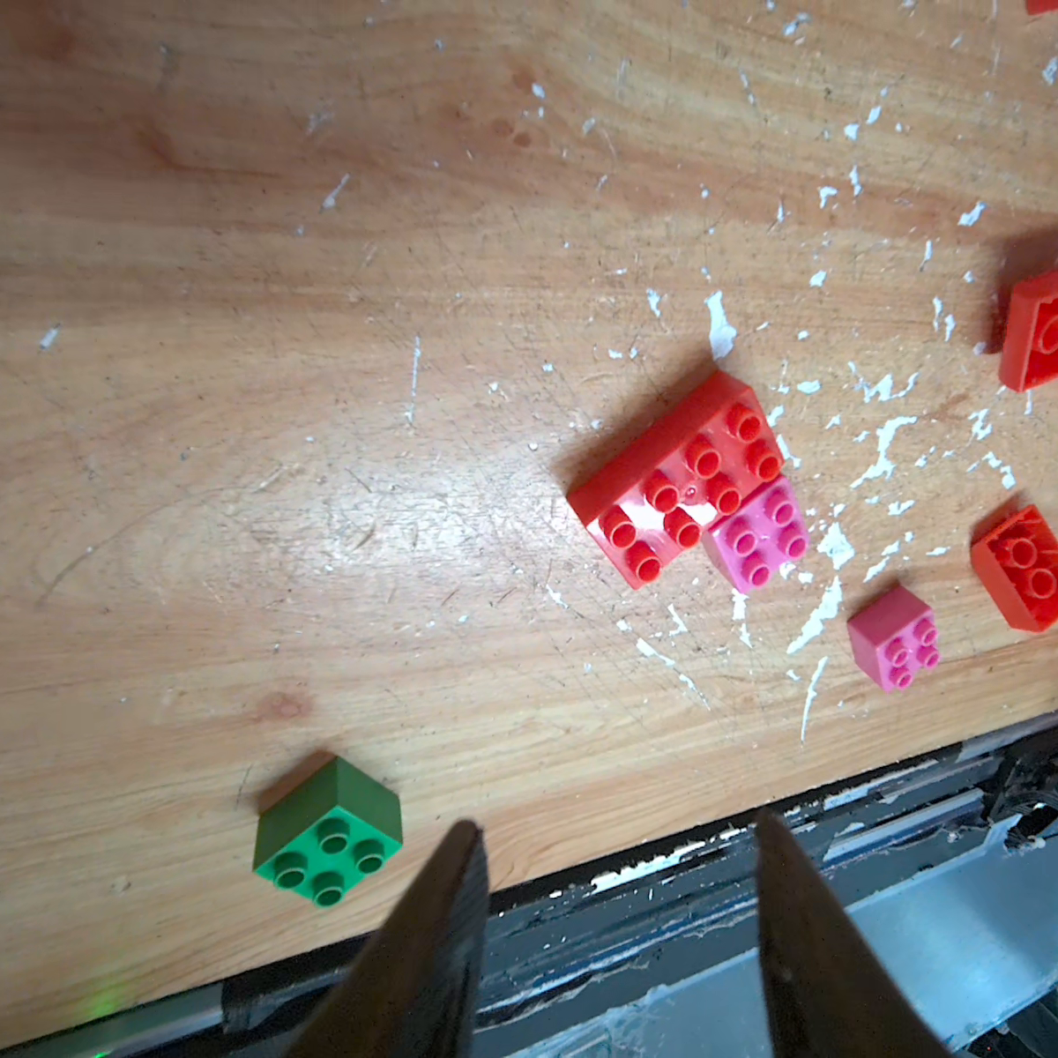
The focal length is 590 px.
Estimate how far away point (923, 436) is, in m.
0.240
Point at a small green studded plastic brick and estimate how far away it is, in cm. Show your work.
Location: (328, 839)
Endpoints: (291, 792), (362, 879)
Size in the image = √((362 - 291)² + (879 - 792)²) = 112 px
Actual size ≈ 3.6 cm
Depth = focal length × actual size / size in the image = 590 × 3.6 / 112 = 19.0 cm
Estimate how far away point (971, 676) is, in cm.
33.8
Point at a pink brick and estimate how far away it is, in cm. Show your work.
Location: (892, 629)
Endpoints: (858, 666), (933, 614)
Size in the image = √((933 - 858)² + (666 - 614)²) = 91 px
Actual size ≈ 3.9 cm
Depth = focal length × actual size / size in the image = 590 × 3.9 / 91 = 25.3 cm
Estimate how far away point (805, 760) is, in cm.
30.7
